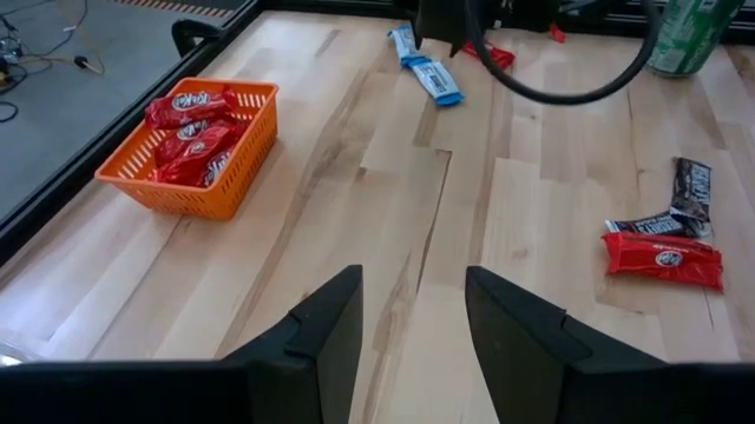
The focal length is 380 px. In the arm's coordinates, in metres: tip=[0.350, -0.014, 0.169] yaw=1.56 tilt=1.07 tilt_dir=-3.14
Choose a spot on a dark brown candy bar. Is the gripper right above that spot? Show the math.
Dark brown candy bar: at (658, 224)
Spot straight below the gripper: below the picture
Gap right in the picture ≈ 0.216 m
Gap up in the picture ≈ 0.146 m
Picture right, in the arm's axes = (cos(yaw), sin(yaw)) = (cos(1.56), sin(1.56)) = (0.011, 1.000)
Picture up, in the arm's axes = (-sin(yaw), cos(yaw)) = (-1.000, 0.011)
Move = gap right · picture right + gap up · picture up = 0.216 · (0.011, 1.000) + 0.146 · (-1.000, 0.011) = (-0.144, 0.218) m
New position = tip + move = (0.350, -0.014) + (-0.144, 0.218) = (0.206, 0.204) m
Distance to move = √((-0.144)² + 0.218²) = 0.261 m
Lined up (within 0.02 m)? 0.261 ≥ 0.02, so no
